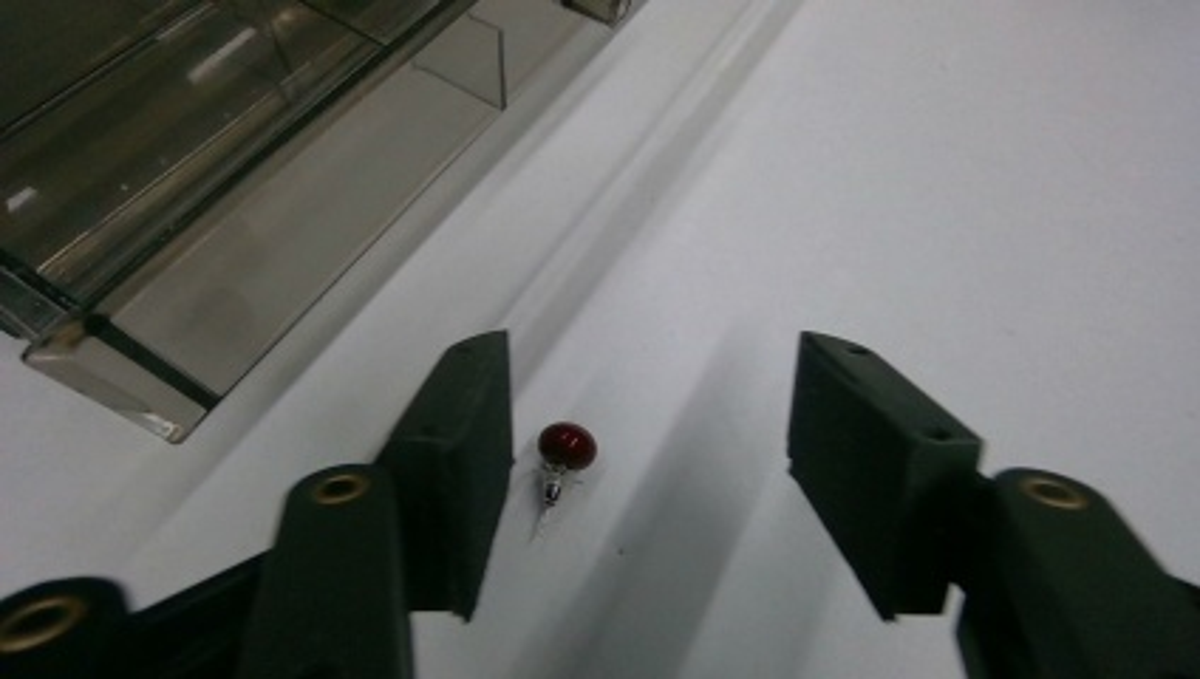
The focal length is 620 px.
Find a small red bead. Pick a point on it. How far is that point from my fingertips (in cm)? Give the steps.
Where the fingertips would meet: at (652, 380), depth ≈ 11.4 cm
Small red bead: at (564, 442), depth ≈ 12.2 cm
Forward = object depth − fingertip depth = 12.2 − 11.4 = 0.8 cm
Right of the fingertips ≈ -1.7 cm
Down from the fingertips ≈ 1.3 cm
Straight-line distance = √(forward² + right² + down²) = √(0.8² + (-1.7)² + 1.3²) = 2.3 cm
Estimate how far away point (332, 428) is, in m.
0.128
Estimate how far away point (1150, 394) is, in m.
0.141
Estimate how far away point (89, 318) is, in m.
0.064
